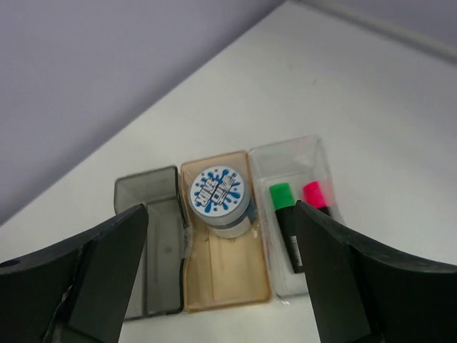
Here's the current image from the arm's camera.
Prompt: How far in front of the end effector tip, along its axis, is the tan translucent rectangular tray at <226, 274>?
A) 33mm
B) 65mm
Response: A) 33mm

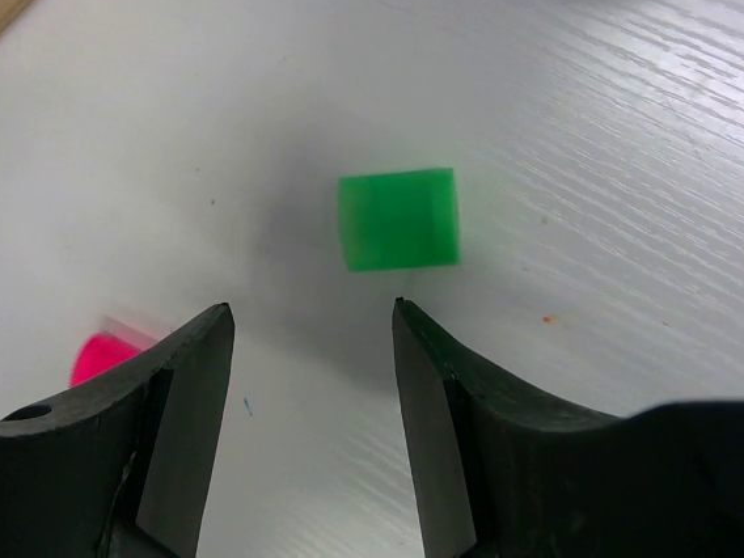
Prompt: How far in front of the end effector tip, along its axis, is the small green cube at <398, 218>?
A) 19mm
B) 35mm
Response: A) 19mm

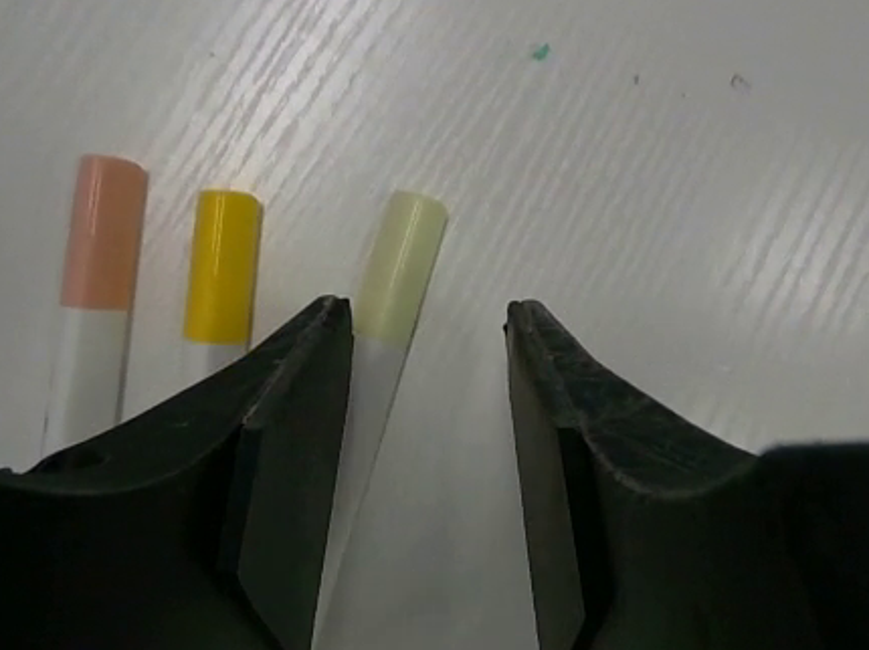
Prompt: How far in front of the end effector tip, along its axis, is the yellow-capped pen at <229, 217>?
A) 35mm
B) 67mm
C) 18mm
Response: C) 18mm

